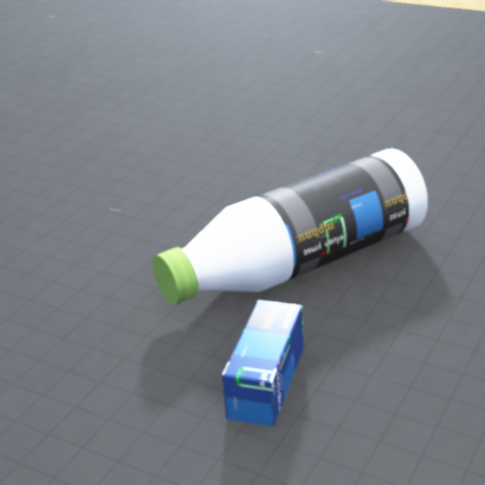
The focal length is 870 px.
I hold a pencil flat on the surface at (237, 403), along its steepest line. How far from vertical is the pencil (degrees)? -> 0
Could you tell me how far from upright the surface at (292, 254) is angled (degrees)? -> 8
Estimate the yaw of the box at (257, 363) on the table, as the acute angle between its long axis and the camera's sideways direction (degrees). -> 73
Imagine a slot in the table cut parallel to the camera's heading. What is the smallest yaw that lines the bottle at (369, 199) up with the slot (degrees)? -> 60
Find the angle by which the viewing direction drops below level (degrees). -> 32
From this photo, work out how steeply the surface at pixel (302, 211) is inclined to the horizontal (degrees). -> 36
